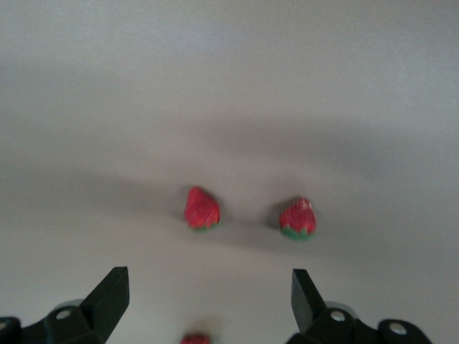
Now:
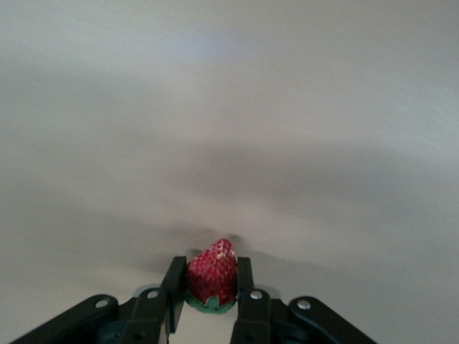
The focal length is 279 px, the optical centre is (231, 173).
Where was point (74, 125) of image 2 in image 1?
[153, 113]
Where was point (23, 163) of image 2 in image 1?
[119, 142]
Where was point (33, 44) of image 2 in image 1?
[124, 61]
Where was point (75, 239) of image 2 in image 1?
[156, 192]
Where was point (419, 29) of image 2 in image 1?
[381, 32]
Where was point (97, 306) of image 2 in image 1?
on the gripper
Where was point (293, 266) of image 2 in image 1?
[305, 199]
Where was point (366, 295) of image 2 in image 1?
[355, 215]
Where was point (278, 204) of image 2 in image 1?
[293, 157]
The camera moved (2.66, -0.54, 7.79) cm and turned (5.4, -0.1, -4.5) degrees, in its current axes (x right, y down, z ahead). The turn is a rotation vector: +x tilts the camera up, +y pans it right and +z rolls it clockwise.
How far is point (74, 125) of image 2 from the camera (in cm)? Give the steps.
Same point in image 1: (153, 113)
Lens distortion: small
With the camera's turn undone = (153, 113) rotated by (-5.4, 0.1, 4.5) degrees = (159, 134)
Disparity in x = 159 - 74 = 85 px
Pixels from centre = 159 - 231 = -72 px
Depth = (focal length · move right - pixels from centre · move ahead) / disparity = (279 · 2.66 - (-72) · 7.79) / 85 = (742.14 - (-560.88)) / 85 = 1303.02 / 85 = 15.3 cm
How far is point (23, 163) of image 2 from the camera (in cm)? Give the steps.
Same point in image 1: (119, 142)
Lens distortion: small
With the camera's turn undone = (119, 142) rotated by (-5.4, 0.1, 4.5) degrees = (122, 160)
Disparity in x = 122 - 23 = 99 px
Pixels from centre = 122 - 231 = -109 px
Depth = (focal length · move right - pixels from centre · move ahead) / disparity = (279 · 2.66 - (-109) · 7.79) / 99 = (742.14 - (-849.11)) / 99 = 1591.25 / 99 = 16.1 cm
